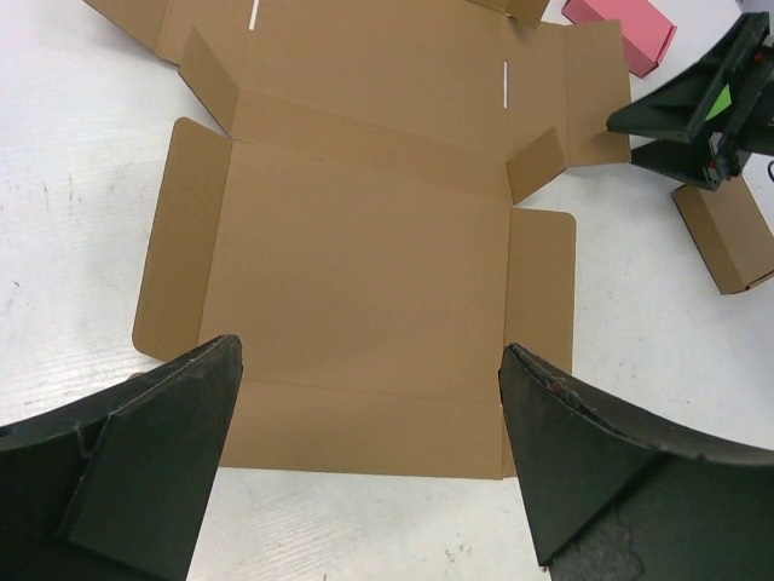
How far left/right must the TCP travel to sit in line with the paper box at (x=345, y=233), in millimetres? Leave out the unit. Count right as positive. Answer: -31
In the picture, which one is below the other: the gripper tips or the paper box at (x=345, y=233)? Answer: the gripper tips
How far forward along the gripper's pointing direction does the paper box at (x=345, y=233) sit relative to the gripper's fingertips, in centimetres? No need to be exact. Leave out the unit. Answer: 21
